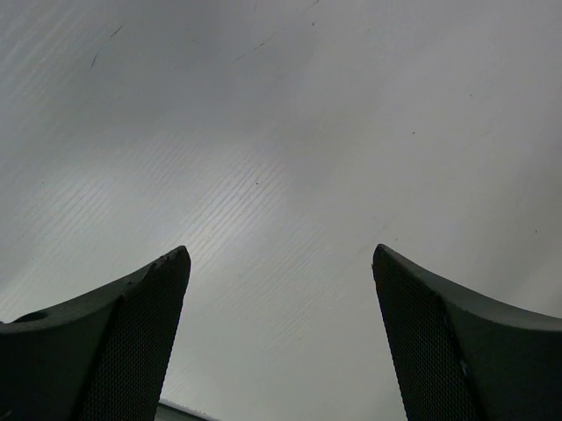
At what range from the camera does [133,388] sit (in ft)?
0.306

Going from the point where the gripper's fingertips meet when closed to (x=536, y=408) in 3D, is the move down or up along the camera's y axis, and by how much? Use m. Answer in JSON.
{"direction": "down", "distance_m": 0.017}

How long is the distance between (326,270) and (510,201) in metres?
0.199

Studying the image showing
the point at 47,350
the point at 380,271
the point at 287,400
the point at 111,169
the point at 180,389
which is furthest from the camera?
the point at 287,400

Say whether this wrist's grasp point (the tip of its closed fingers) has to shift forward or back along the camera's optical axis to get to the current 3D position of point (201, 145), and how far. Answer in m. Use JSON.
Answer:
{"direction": "forward", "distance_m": 0.065}

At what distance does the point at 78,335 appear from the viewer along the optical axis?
69 millimetres

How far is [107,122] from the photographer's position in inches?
7.60

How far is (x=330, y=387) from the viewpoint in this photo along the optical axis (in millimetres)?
349

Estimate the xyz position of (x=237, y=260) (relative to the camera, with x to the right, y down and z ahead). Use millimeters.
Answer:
(-34, 38, 255)

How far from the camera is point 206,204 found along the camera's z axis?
0.231 m

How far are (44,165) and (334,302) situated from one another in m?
0.238

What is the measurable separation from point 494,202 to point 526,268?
12.1 centimetres

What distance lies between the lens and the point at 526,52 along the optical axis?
0.267 meters

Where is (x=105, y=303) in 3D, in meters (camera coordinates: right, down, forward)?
(-0.044, 0.024, 0.084)

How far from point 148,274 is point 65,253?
0.470ft

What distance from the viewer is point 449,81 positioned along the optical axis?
25.5cm

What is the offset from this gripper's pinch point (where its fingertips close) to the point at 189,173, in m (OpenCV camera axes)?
(-0.058, -0.041, 0.070)

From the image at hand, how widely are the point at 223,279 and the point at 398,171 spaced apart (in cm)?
16.0

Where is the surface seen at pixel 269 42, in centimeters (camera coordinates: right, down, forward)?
(-0.8, -10.1, 20.5)

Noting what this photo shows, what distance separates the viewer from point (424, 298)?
0.311 feet

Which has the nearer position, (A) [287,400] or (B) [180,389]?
(B) [180,389]

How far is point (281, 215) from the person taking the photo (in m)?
0.252

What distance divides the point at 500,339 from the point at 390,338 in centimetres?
6.9

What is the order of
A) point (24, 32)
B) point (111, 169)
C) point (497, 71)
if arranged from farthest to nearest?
1. point (497, 71)
2. point (111, 169)
3. point (24, 32)

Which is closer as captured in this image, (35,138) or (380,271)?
(380,271)

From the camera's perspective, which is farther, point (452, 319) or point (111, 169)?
point (111, 169)

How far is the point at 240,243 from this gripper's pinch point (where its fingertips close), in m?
0.106
